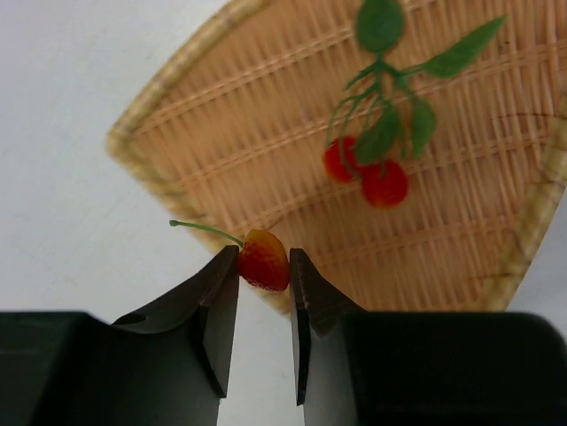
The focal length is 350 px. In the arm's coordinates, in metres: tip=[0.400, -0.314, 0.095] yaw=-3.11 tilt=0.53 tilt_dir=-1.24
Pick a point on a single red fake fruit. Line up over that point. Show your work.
Single red fake fruit: at (263, 266)
Spot straight below the gripper: (264, 255)
Offset right in the picture ≈ 0.003 m
Offset up in the picture ≈ 0.004 m
Picture right, in the arm's axes = (cos(yaw), sin(yaw)) = (cos(-3.11), sin(-3.11)) = (-1.000, -0.032)
Picture up, in the arm's axes = (-sin(yaw), cos(yaw)) = (0.032, -1.000)
Move = offset right · picture right + offset up · picture up = 0.003 · (-1.000, -0.032) + 0.004 · (0.032, -1.000) = (-0.003, -0.004) m
Target = tip + move = (0.400, -0.314) + (-0.003, -0.004) = (0.397, -0.318) m
Length of the move = √((-0.003)² + (-0.004)²) = 0.005 m
Lined up to begin with (within 0.02 m)? 0.005 < 0.02, so yes
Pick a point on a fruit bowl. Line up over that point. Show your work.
Fruit bowl: at (221, 133)
Spot straight below the gripper: (264, 255)
Offset right in the picture ≈ -0.036 m
Offset up in the picture ≈ 0.042 m
Picture right, in the arm's axes = (cos(yaw), sin(yaw)) = (cos(-3.11), sin(-3.11)) = (-1.000, -0.032)
Picture up, in the arm's axes = (-sin(yaw), cos(yaw)) = (0.032, -1.000)
Move = offset right · picture right + offset up · picture up = -0.036 · (-1.000, -0.032) + 0.042 · (0.032, -1.000) = (0.037, -0.041) m
Target = tip + move = (0.400, -0.314) + (0.037, -0.041) = (0.437, -0.355) m
Length of the move = √(0.037² + (-0.041)²) = 0.055 m
Lined up to begin with (within 0.02 m)? 0.055 ≥ 0.02, so no
